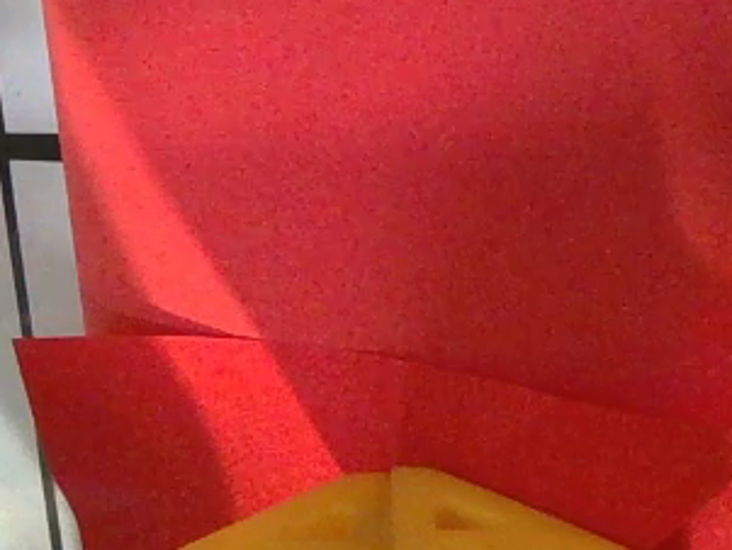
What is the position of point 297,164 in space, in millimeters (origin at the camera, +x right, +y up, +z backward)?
(-7, 11, -98)

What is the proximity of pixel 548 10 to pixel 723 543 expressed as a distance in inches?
1.67

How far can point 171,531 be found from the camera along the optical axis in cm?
12.9

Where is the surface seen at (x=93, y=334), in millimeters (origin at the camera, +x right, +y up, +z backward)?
(-38, -8, -134)

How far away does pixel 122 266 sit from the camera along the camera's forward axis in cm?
12.5

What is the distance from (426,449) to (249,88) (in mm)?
41

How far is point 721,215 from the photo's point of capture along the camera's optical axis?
67mm

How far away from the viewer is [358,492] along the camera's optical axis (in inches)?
3.43

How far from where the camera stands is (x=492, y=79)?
7.8cm

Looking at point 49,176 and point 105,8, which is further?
point 49,176

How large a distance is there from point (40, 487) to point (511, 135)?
115 mm

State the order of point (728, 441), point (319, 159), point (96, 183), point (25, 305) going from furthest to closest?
point (25, 305), point (96, 183), point (319, 159), point (728, 441)

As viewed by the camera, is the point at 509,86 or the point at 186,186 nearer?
the point at 509,86

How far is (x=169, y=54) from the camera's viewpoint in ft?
0.35

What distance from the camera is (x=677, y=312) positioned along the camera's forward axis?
72 mm

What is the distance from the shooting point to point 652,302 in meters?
0.07

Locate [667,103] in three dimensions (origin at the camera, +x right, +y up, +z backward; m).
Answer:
(0.022, 0.012, -0.068)

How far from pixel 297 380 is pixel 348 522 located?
25mm

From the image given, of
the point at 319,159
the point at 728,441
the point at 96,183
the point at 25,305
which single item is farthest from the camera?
the point at 25,305

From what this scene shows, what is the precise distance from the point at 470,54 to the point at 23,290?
9.6 centimetres

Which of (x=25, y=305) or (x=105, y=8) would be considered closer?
(x=105, y=8)

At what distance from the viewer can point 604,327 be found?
77 millimetres

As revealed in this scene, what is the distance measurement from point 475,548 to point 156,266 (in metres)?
0.06
